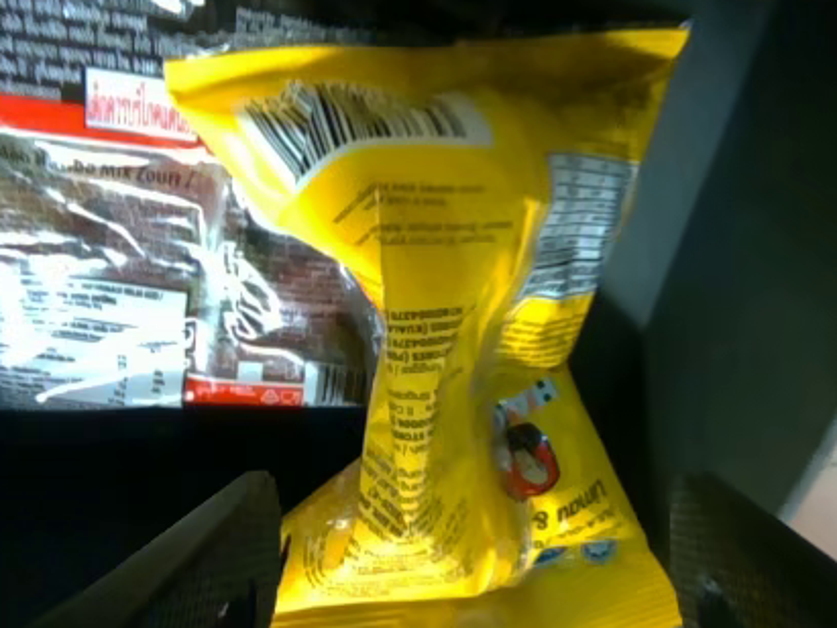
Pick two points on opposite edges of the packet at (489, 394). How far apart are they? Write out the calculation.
Physical size ≈ 12.5 cm
Edge pixels: (425, 50), (526, 591)
Size in pixels = √((526 - 425)² + (591 - 50)²) = 550 px
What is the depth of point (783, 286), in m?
0.14
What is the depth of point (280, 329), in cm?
17.0
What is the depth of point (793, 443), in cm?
13.1
